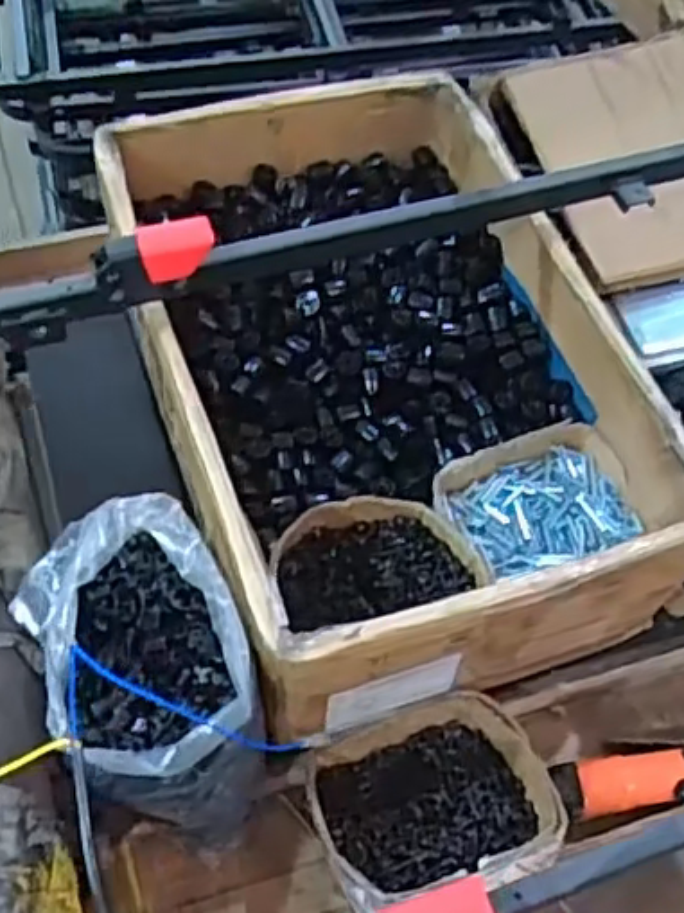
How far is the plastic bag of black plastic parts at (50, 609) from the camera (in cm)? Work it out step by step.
Edges: (103, 501), (217, 845)
Real span ≈ 24.4 cm
Span in the image = √((217 - 103)² + (845 - 501)²) = 362 px
Focal length ≈ 1020 px
Depth = focal length × real span / span in the image = 1020 × 24.4 / 362 = 68.8 cm
